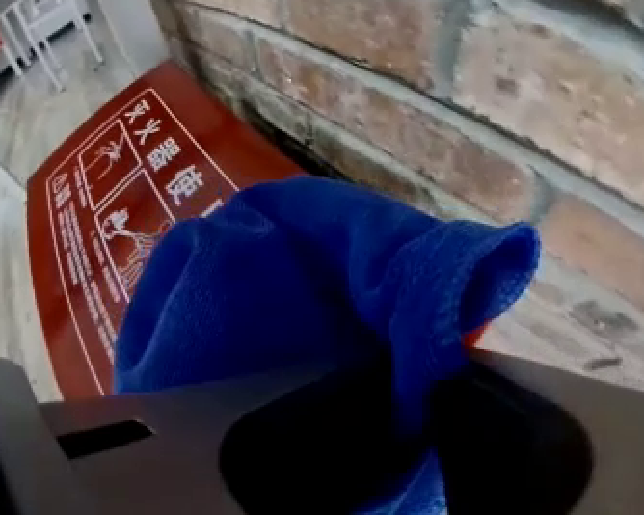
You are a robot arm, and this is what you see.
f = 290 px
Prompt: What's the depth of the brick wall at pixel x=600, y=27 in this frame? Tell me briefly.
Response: I'd estimate 1.7 in.

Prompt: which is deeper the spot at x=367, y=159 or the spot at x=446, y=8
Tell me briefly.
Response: The spot at x=367, y=159 is further.

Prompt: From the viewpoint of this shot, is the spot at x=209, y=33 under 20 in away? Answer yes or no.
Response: yes

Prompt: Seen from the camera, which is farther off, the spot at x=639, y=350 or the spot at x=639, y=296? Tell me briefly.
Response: The more distant is the spot at x=639, y=350.

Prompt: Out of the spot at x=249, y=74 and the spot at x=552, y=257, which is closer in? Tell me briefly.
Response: It's the spot at x=552, y=257.

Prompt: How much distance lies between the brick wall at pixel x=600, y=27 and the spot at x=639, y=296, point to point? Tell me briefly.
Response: Around 5.4 in.

